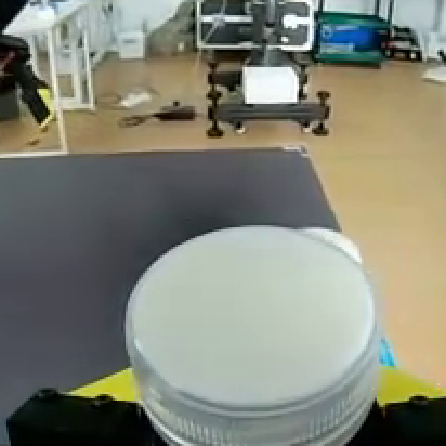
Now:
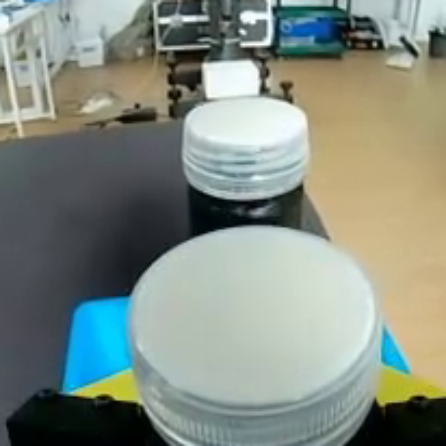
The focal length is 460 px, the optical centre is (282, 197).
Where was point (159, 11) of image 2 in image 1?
[202, 10]
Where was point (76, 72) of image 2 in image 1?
[117, 64]
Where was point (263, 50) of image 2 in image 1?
[302, 55]
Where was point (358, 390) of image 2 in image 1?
on the gripper
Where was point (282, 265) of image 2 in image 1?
moved
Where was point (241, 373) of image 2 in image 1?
on the gripper
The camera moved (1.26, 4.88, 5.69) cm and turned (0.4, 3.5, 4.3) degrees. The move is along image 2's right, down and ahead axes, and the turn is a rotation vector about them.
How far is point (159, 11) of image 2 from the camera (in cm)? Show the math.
Match in image 1: (202, 10)
Lens distortion: too large to triangulate
Depth ≈ 325.6 cm
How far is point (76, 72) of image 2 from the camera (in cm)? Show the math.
Match in image 1: (117, 64)
Lens distortion: too large to triangulate
Depth ≈ 343.1 cm
